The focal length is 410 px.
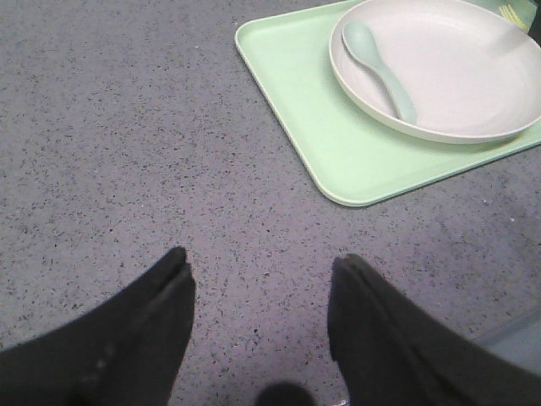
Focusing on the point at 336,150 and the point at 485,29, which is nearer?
the point at 336,150

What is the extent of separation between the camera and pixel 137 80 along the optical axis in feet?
1.417

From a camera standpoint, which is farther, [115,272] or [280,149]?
[280,149]

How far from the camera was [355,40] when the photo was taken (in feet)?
1.491

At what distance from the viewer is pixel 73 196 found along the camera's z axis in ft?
1.136

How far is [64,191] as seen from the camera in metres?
0.349

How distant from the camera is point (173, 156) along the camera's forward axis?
1.227ft

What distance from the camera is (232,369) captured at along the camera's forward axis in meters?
0.272

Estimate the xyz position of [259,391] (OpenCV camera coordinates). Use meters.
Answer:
(-0.008, 0.131, 0.265)

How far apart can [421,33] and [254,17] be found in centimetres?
20.0

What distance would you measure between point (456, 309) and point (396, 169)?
5.00 inches

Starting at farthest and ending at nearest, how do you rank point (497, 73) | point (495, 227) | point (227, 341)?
1. point (497, 73)
2. point (495, 227)
3. point (227, 341)

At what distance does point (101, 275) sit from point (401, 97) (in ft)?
1.005

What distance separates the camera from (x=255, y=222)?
0.337 meters

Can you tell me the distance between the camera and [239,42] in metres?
0.466

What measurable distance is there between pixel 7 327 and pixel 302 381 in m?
0.202

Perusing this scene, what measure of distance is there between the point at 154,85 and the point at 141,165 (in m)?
0.105

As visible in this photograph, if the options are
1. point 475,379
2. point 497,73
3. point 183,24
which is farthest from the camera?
point 183,24

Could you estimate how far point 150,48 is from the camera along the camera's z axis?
1.521ft

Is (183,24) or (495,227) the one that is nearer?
(495,227)

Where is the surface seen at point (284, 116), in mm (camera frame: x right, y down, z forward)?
(13, -66, 405)

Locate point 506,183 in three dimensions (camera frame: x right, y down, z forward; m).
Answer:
(0.208, -0.001, 0.369)

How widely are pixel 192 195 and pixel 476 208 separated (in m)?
0.240
